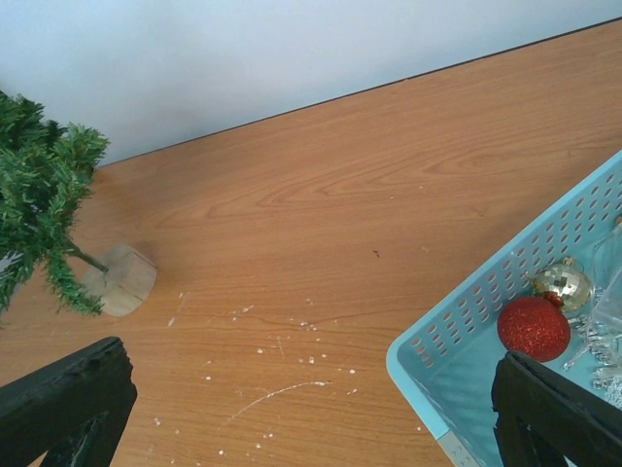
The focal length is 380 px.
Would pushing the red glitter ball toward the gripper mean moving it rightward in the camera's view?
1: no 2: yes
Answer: 1
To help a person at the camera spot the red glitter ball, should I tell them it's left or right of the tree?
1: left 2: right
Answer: 2
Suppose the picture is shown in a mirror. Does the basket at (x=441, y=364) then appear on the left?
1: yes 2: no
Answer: 1
